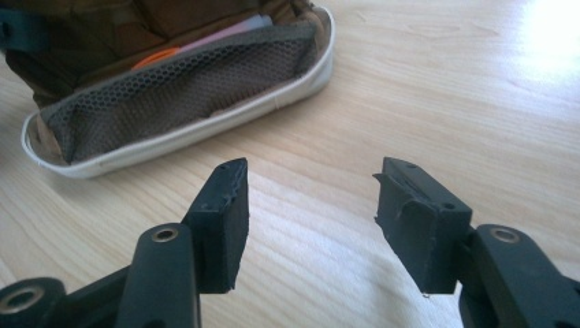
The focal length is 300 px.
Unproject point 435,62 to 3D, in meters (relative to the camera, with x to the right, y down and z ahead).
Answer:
(0.102, -0.071, 0.206)

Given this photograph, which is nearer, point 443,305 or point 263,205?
point 443,305

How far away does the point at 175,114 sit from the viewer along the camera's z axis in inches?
7.95

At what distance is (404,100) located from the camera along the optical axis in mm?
189

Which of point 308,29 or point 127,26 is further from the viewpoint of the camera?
point 127,26

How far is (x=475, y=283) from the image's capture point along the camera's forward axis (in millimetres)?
65

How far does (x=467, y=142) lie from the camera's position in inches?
6.34

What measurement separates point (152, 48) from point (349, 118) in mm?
175

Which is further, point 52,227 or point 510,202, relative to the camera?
point 52,227

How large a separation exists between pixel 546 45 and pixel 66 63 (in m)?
0.347

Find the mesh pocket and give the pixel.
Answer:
(185, 88)

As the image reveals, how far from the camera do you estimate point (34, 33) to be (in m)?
0.190

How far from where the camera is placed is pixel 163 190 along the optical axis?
0.186 metres

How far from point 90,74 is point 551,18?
14.01 inches

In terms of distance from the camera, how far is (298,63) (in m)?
0.198

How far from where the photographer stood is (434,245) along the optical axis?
71mm

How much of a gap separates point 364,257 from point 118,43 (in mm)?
240

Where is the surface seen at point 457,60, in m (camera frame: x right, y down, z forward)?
(0.115, -0.070, 0.202)
